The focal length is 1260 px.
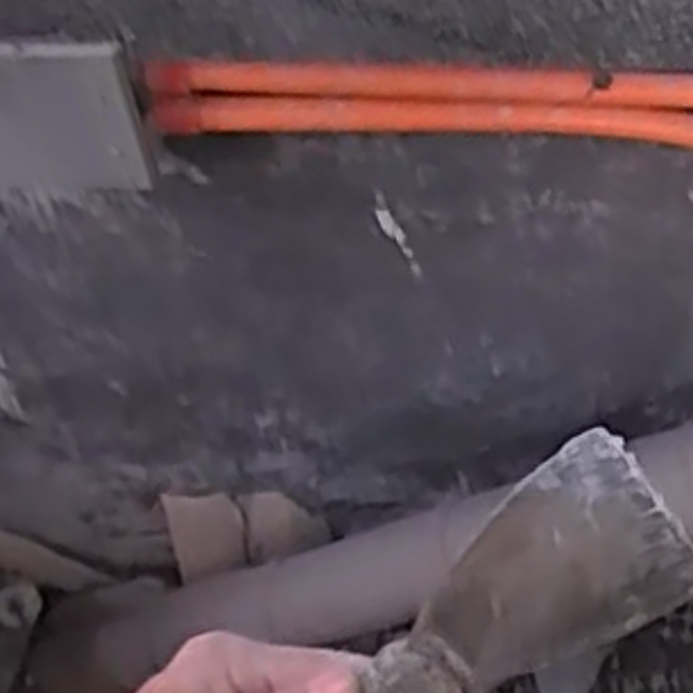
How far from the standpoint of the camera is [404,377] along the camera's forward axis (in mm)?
1113

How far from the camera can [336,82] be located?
0.710 m

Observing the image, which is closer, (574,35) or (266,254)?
(574,35)

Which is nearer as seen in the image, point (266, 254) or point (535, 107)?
point (535, 107)

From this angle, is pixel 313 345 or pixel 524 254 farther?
pixel 313 345

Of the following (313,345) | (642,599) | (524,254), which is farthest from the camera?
(313,345)

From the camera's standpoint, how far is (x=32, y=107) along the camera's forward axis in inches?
26.91

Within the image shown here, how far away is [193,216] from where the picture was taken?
89.5 centimetres

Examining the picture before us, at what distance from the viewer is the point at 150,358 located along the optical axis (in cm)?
109.0

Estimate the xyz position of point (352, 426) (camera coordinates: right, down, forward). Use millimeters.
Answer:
(7, 75, 1211)

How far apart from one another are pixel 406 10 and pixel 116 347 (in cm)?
52.7

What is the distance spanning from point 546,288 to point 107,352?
367 mm

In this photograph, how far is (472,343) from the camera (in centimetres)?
109.8

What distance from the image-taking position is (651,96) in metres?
0.706

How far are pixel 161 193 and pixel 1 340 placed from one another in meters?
0.259

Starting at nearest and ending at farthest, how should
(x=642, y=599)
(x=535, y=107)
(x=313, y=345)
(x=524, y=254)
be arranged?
1. (x=642, y=599)
2. (x=535, y=107)
3. (x=524, y=254)
4. (x=313, y=345)

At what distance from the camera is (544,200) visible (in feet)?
2.815

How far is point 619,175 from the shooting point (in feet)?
2.697

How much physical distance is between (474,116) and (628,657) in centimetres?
95.0

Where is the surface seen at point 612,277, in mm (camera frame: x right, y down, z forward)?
(212, -54, 988)

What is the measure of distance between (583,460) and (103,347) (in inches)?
28.63

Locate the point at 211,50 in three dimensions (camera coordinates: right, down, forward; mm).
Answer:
(-69, -152, 651)

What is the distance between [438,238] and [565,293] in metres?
0.164
